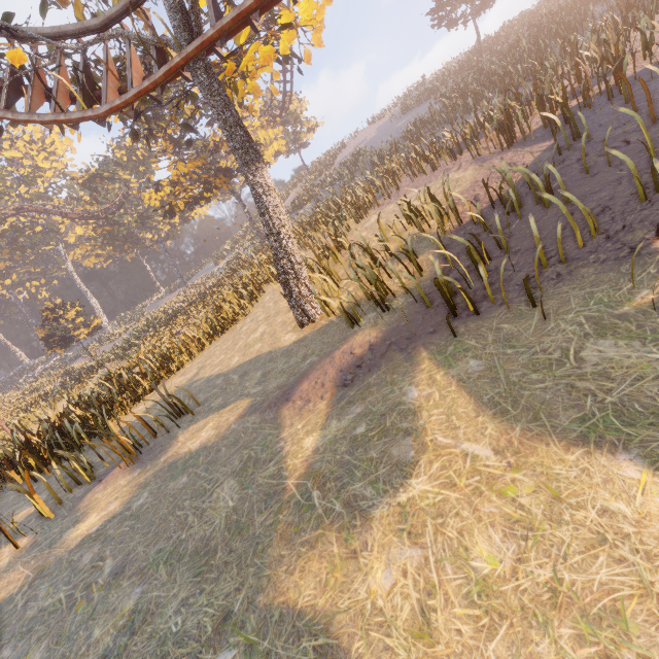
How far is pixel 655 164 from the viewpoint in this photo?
4.07 meters

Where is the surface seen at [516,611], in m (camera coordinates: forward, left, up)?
(2.04, -1.16, -1.75)

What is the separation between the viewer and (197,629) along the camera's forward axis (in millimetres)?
2930

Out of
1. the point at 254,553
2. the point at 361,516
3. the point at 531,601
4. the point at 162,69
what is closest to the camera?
the point at 531,601

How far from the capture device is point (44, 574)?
506 cm

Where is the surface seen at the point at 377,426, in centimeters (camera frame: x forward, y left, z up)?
(426, -62, -126)

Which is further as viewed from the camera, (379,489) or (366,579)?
(379,489)

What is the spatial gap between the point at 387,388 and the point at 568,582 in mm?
2958

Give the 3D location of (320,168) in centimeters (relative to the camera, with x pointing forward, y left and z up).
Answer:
(4766, 127, 2331)

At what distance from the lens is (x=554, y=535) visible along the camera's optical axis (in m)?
2.30

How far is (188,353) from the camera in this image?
1519 centimetres

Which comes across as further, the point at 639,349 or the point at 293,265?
the point at 293,265

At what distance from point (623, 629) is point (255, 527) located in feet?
10.4

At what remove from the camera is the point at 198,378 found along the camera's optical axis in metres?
10.9

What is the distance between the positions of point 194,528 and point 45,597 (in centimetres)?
239

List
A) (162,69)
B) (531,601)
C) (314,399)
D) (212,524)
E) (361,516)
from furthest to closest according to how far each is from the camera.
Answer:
(162,69)
(314,399)
(212,524)
(361,516)
(531,601)

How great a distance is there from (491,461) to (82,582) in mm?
5409

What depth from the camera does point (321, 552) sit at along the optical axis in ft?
9.96

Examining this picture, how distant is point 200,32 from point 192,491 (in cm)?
888

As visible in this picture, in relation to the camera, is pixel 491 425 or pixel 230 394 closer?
pixel 491 425

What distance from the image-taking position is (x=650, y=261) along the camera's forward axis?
4.03 meters

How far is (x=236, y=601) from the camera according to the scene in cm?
300

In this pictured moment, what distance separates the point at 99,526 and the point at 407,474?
5.52m
